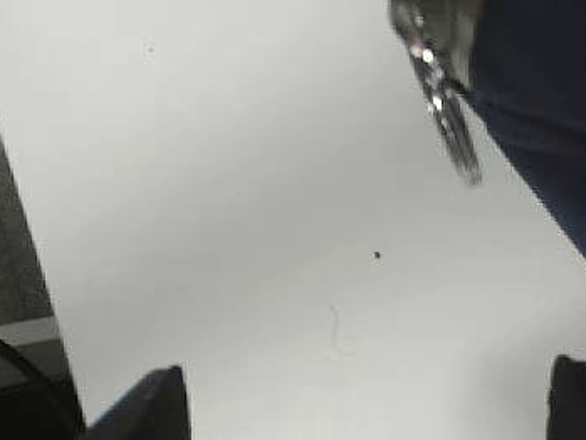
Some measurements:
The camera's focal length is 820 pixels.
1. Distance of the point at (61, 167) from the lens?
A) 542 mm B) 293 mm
B
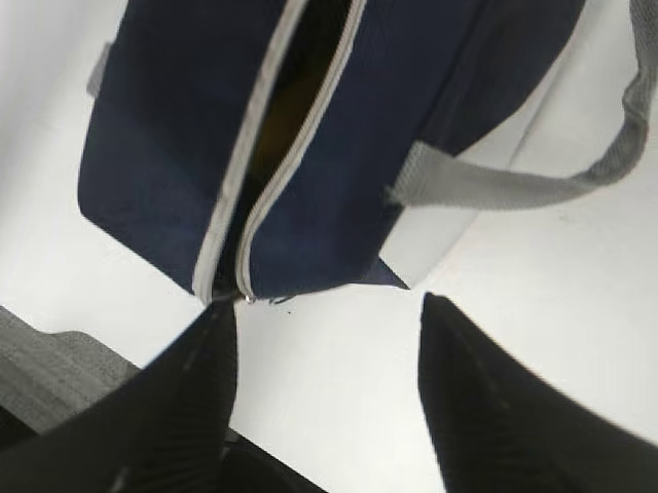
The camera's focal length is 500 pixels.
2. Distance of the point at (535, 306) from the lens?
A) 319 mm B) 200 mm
A
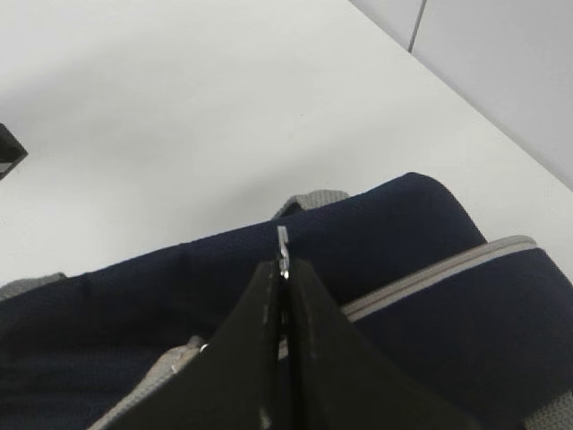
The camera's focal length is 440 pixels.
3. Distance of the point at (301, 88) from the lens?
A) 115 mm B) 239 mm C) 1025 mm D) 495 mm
D
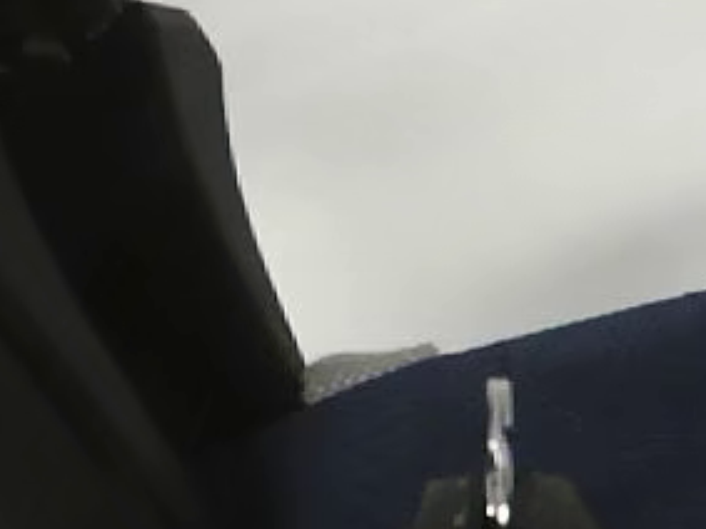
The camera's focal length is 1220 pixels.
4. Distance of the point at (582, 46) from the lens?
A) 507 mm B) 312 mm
A
